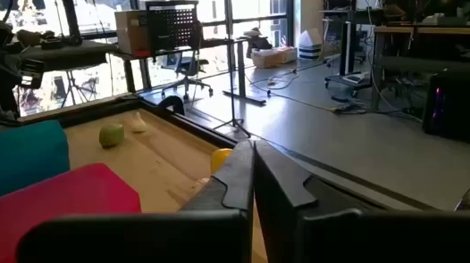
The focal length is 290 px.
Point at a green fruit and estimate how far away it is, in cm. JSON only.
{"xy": [112, 134], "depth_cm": 56.4}
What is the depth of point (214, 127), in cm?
277.6
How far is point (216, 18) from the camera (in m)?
3.95
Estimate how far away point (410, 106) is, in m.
2.74
